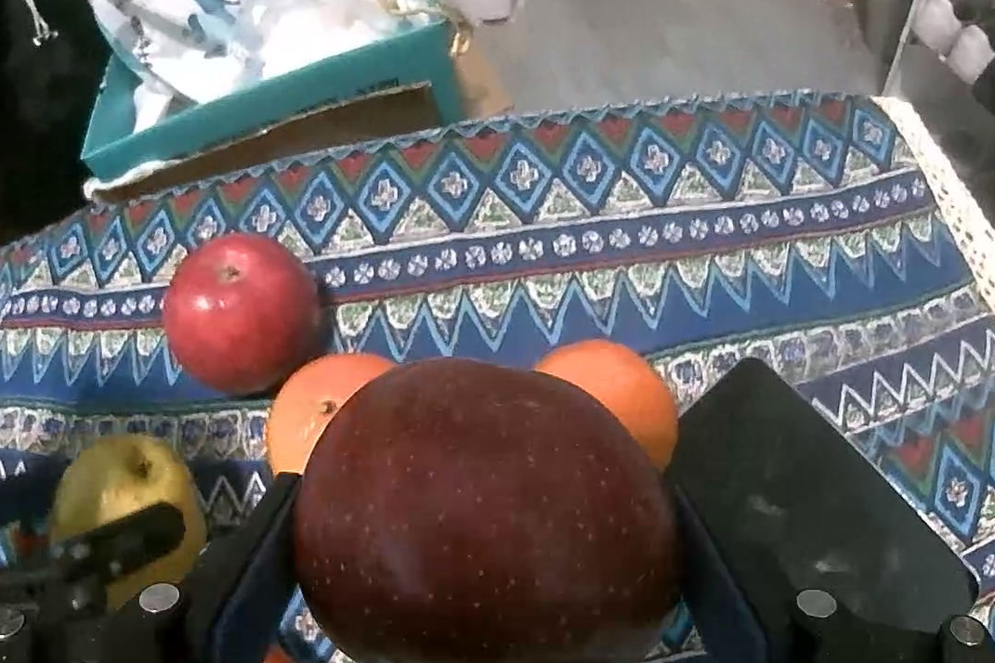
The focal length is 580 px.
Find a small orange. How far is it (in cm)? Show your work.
Position in the image: (611, 372)
Edge pixels: (568, 345), (676, 434)
Size in the image = √((676 - 568)² + (434 - 345)²) = 140 px
Physical size ≈ 5.0 cm
Distance from the camera = focal length × physical size / size in the image = 580 × 5.0 / 140 = 20.7 cm
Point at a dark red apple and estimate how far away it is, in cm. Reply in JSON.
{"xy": [482, 524], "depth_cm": 8.2}
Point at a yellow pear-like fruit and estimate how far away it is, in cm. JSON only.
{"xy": [121, 474], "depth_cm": 17.1}
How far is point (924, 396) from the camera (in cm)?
20.9
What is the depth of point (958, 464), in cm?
19.2
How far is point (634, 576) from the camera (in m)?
0.09
